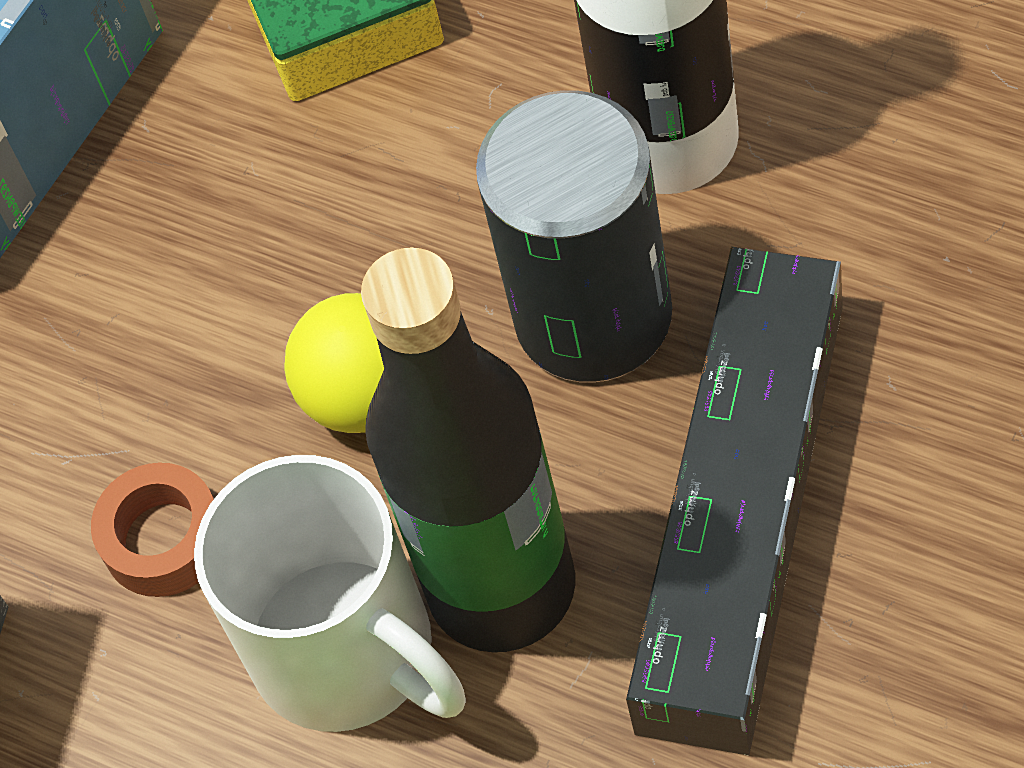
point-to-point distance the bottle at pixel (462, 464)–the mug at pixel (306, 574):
17.3 cm
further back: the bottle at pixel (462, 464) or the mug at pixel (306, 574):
The mug
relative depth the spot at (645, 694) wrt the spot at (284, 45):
-16.3 cm
